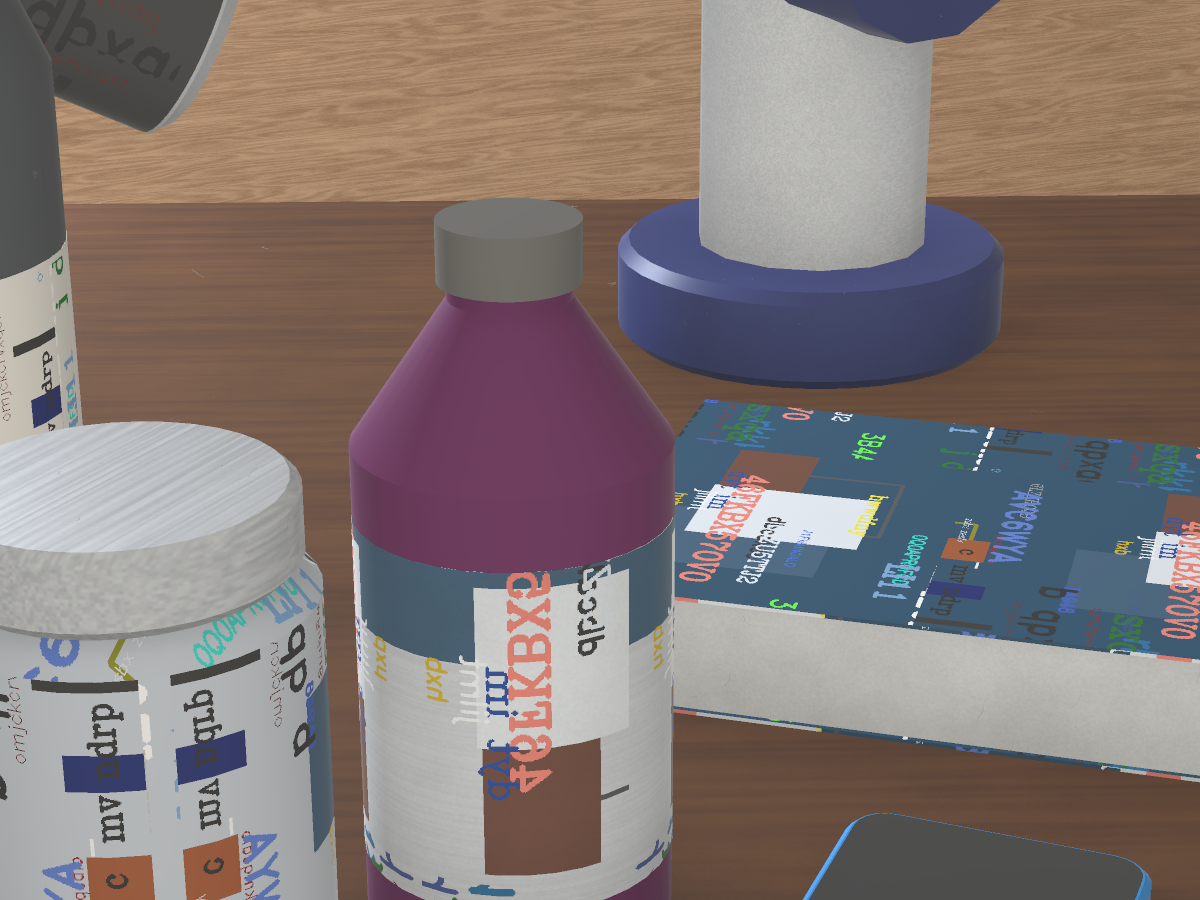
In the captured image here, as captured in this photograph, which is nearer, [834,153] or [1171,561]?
[1171,561]

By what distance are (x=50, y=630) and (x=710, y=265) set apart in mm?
516

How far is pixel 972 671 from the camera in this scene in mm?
610

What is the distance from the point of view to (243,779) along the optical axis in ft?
1.318

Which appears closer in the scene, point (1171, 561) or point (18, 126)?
point (18, 126)

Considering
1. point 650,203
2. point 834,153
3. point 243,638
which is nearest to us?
point 243,638

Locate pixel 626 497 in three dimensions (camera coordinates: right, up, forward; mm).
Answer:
(5, -9, 495)

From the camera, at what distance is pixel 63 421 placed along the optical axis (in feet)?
1.663

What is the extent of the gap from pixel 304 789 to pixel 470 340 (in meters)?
0.114

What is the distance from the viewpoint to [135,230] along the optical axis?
1.046m

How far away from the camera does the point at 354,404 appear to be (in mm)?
849

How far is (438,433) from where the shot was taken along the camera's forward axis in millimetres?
492

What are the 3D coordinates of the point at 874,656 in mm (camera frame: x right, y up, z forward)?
(68, -51, 616)

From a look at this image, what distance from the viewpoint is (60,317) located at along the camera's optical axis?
19.77 inches

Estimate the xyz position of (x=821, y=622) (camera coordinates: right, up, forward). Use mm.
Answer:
(55, -43, 617)

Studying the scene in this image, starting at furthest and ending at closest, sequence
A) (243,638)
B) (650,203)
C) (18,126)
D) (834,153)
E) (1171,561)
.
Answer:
(650,203) → (834,153) → (1171,561) → (18,126) → (243,638)

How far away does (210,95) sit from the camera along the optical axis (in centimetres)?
359.8

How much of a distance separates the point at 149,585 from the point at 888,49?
520mm

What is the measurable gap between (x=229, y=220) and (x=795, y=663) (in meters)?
0.506

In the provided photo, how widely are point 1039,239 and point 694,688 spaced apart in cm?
45.1

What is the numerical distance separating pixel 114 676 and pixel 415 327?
0.545 metres

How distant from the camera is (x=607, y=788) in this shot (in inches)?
20.29
